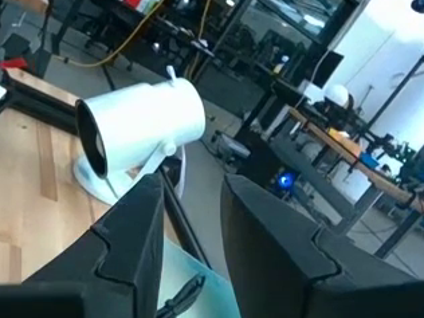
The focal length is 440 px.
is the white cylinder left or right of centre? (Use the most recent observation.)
left

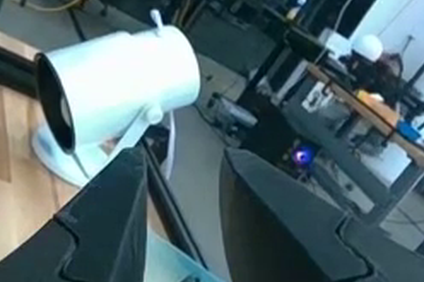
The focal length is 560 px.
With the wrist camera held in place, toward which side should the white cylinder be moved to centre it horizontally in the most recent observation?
right

